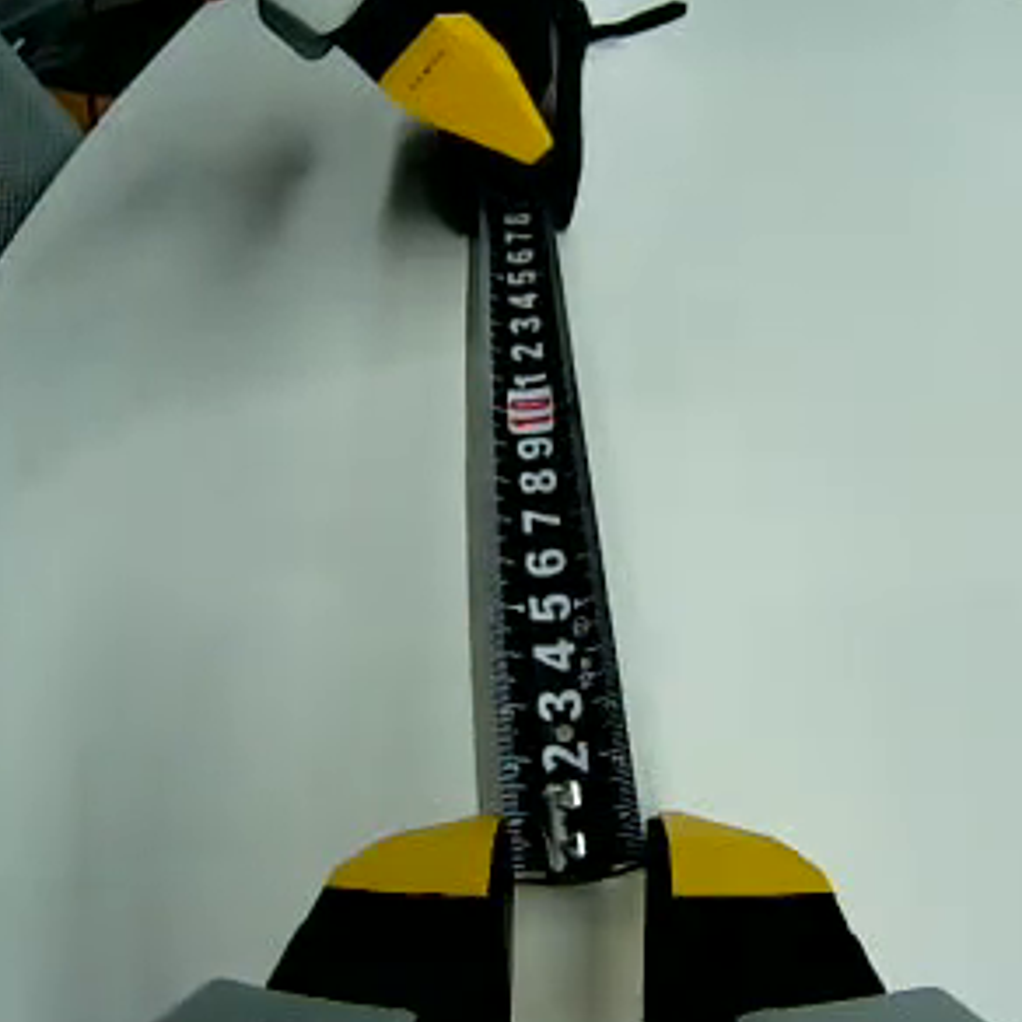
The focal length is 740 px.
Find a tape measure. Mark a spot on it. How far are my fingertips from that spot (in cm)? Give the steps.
Where the fingertips would meet: pixel (609, 792), depth ≈ 12.5 cm
Tape measure: pixel (568, 806), depth ≈ 11.1 cm
Forward = object depth − fingertip depth = 11.1 − 12.5 = -1.4 cm
Right of the fingertips ≈ -0.7 cm
Down from the fingertips ≈ -0.5 cm
Distance = √(forward² + right² + down²) = √((-1.4)² + (-0.7)² + (-0.5)²) = 1.6 cm
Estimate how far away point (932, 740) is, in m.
0.139
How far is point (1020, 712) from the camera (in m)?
0.142
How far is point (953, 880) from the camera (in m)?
0.120
